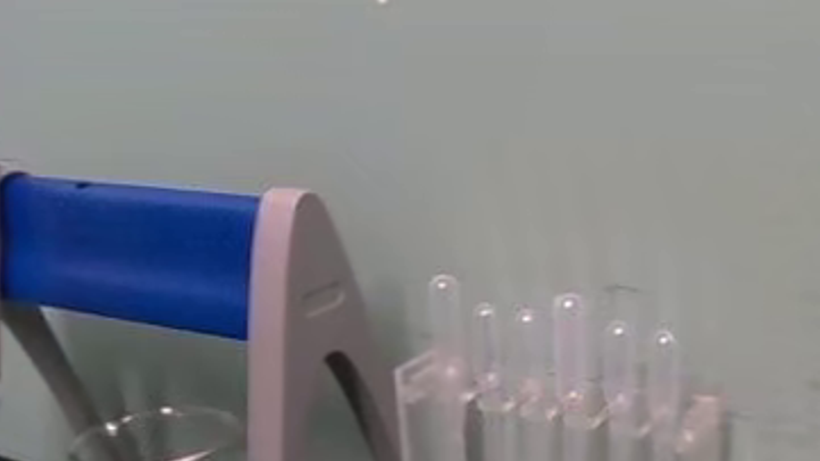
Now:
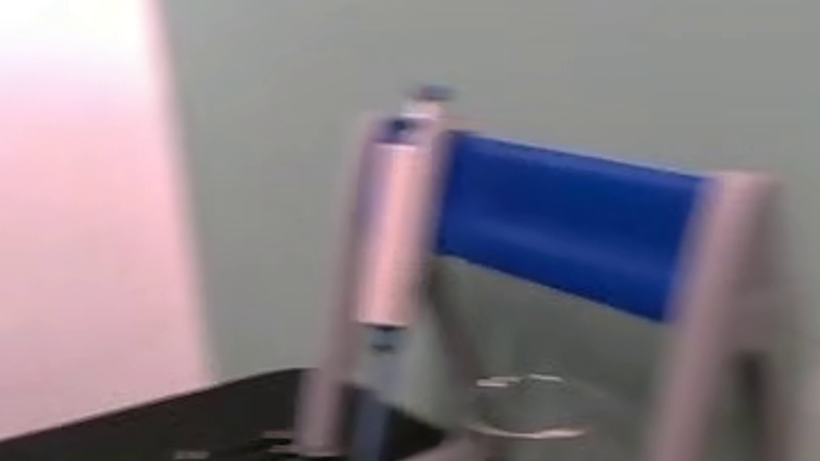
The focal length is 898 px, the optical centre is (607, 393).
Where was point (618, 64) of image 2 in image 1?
[181, 88]
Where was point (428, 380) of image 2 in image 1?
[56, 434]
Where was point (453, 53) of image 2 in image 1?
[10, 86]
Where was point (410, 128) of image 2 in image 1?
out of view
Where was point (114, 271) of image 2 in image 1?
out of view
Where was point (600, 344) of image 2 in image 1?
[226, 366]
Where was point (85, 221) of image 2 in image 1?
out of view
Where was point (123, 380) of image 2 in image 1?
out of view
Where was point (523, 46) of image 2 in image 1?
[83, 76]
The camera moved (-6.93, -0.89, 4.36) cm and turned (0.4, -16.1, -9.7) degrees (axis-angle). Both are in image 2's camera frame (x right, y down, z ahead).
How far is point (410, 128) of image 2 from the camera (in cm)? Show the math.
Match in image 1: out of view, so can't triangulate
Depth by eye ≈ 49.5 cm
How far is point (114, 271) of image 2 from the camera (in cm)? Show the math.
Match in image 1: out of view, so can't triangulate
Depth by eye ≈ 94.2 cm
